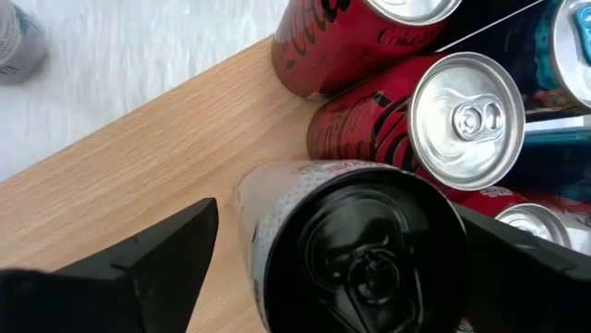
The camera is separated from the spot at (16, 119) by 0.222 m.
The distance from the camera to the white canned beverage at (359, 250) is 0.076 m.
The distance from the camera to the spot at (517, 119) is 0.121 m.
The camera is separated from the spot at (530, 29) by 0.120 m.
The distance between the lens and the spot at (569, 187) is 0.137 m.
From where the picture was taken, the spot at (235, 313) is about 0.215 m away.
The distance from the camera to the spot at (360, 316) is 0.075 m.
